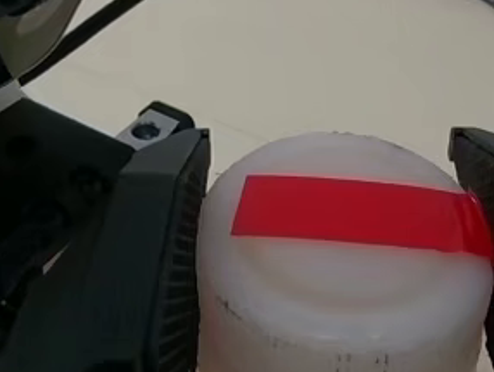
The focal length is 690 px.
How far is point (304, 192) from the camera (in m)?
0.087
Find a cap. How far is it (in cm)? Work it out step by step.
Pixel: (348, 288)
Edges: (201, 299), (489, 299)
Apparent size = 489 - 201 = 288 px
True size ≈ 3.4 cm
Distance from the camera = focal length × true size / apparent size = 690 × 3.4 / 288 = 8.1 cm
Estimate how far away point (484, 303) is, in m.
0.080
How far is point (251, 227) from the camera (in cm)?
8.4
